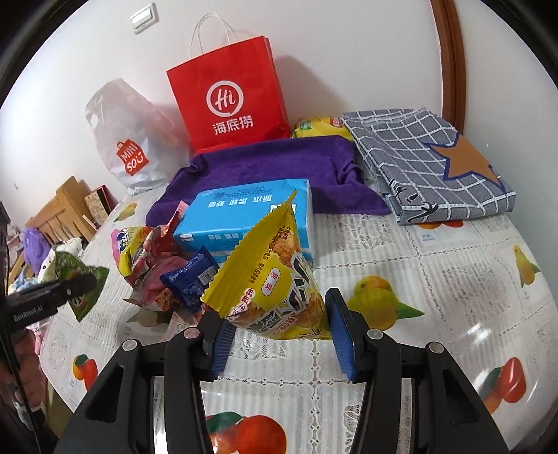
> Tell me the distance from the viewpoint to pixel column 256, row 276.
70 mm
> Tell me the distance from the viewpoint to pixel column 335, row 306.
97 mm
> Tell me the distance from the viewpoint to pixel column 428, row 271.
191 mm
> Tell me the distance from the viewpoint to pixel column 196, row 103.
377 mm
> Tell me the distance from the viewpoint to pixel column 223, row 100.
373 mm
